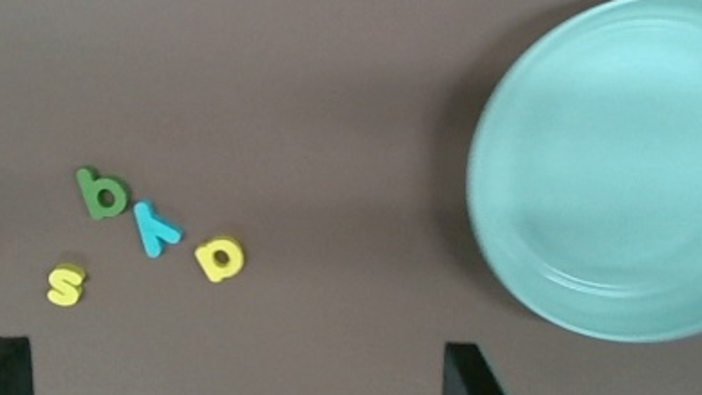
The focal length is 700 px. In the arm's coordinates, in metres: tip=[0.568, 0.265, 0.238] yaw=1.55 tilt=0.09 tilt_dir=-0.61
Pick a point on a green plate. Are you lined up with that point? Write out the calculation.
Green plate: at (659, 146)
Spot straight below the gripper: (287, 127)
Gap right in the picture ~ 0.211 m
Gap up in the picture ~ -0.012 m
Picture right, in the arm's axes = (cos(yaw), sin(yaw)) = (cos(1.55), sin(1.55)) = (0.021, 1.000)
Picture up, in the arm's axes = (-sin(yaw), cos(yaw)) = (-1.000, 0.021)
Move = gap right * picture right + gap up * picture up = 0.211 * (0.021, 1.000) + (-0.012) * (-1.000, 0.021) = (0.016, 0.211) m
New position = tip + move = (0.568, 0.265) + (0.016, 0.211) = (0.584, 0.476) m
Distance to move = sqrt(0.016**2 + 0.211**2) = 0.212 m
Lined up (within 0.02 m)? 0.212 >= 0.02, so no
